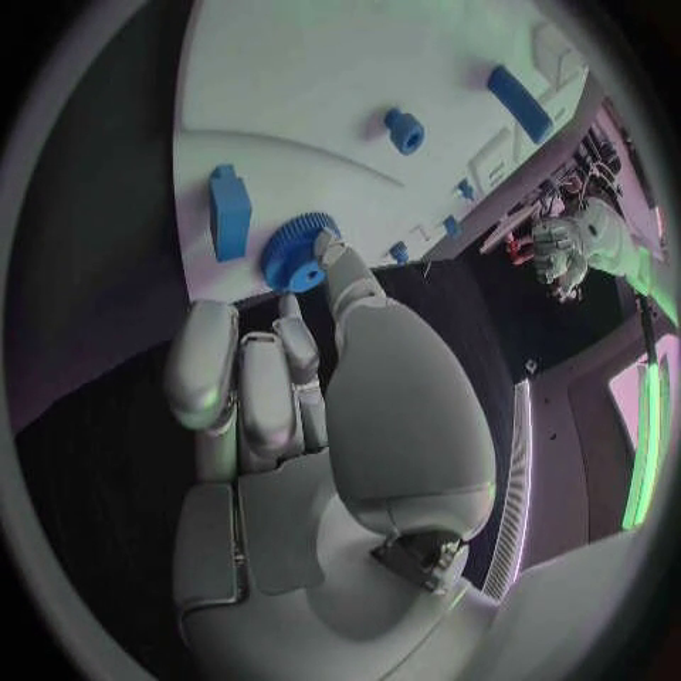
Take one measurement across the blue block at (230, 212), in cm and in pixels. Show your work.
Physical size ≈ 3.1 cm
Edges: (230, 165), (230, 260)
Size in pixels = 260 - 165 = 95 px
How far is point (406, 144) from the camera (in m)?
0.060
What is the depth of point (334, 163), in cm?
8.2
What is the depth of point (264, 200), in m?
0.081
